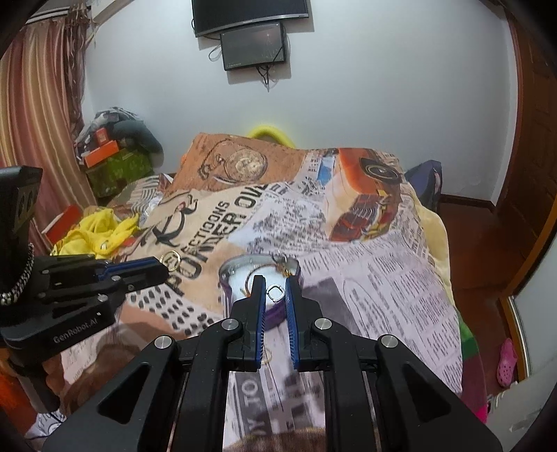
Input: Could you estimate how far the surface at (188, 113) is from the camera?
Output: The surface at (188, 113) lies at roughly 51.4 inches from the camera.
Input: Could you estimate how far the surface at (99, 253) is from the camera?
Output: The photo places the surface at (99, 253) at a depth of 18.5 inches.
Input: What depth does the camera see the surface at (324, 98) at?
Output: The estimated depth of the surface at (324, 98) from the camera is 43.9 inches.
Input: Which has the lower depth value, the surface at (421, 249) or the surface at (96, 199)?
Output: Of the surface at (421, 249) and the surface at (96, 199), the lower depth value goes to the surface at (421, 249).
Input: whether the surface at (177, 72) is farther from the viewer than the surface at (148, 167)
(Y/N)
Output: N.
